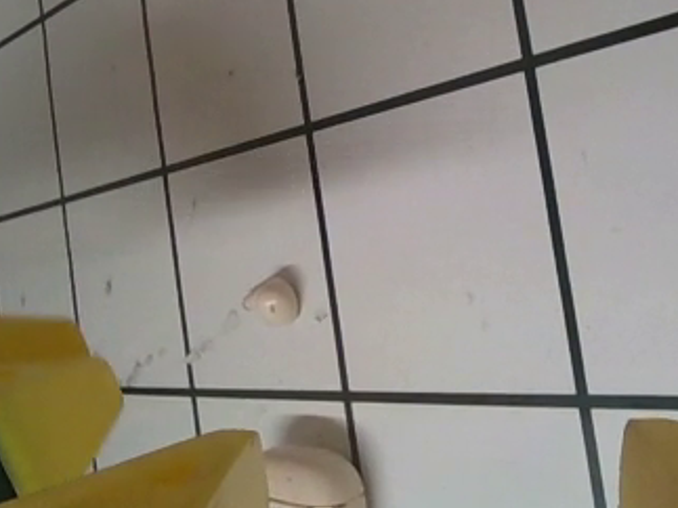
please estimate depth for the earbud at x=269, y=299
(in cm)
32.6cm

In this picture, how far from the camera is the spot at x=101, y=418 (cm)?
21.3cm

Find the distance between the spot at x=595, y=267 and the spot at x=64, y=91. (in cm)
31.7cm

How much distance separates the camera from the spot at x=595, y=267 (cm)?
23.1cm

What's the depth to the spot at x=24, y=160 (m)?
0.486m

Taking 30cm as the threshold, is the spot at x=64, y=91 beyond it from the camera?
yes

